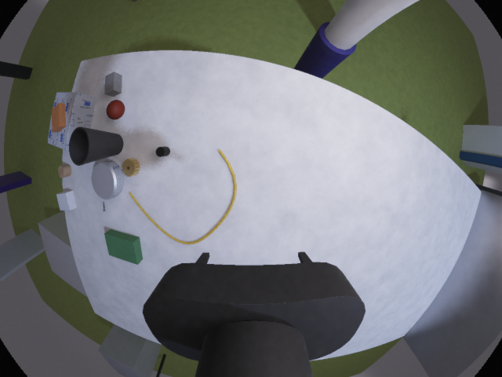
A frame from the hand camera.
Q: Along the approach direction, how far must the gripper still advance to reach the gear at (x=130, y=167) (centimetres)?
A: About 18.1 cm
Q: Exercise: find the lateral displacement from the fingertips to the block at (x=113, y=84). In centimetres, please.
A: 29.1 cm to the left
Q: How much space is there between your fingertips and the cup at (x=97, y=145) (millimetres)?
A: About 310 mm
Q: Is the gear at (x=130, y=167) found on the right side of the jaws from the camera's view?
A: No
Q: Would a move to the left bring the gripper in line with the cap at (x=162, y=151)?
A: Yes
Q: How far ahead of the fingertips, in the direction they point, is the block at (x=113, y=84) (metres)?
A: About 0.162 m
